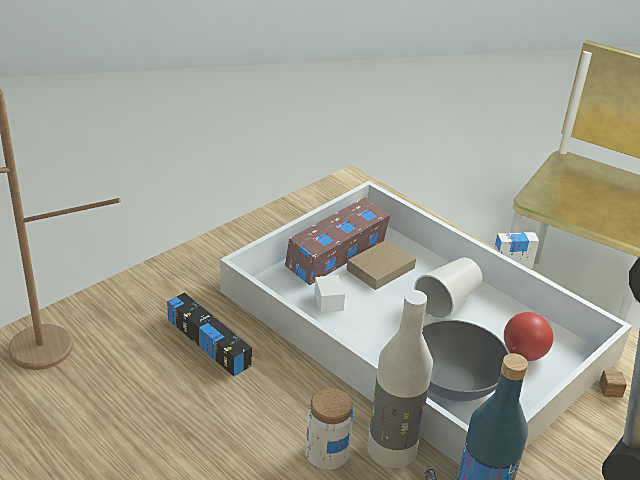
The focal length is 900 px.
Q: how far away is the bottle at x=497, y=429 from the camera in this shot
A: Somewhere near 115 cm.
Q: Work out how far the bowl at x=463, y=359 is from the camera's viewpoint.
A: That's 153 cm.
Q: distance the point at x=56, y=61 and the bottle at x=497, y=429
A: approx 356 cm
Q: How far back from the lens is the point at x=637, y=321?
A: 304 cm.
Q: What distance is there between the point at x=304, y=334 and the bowl at x=463, y=359?
A: Approximately 27 cm.
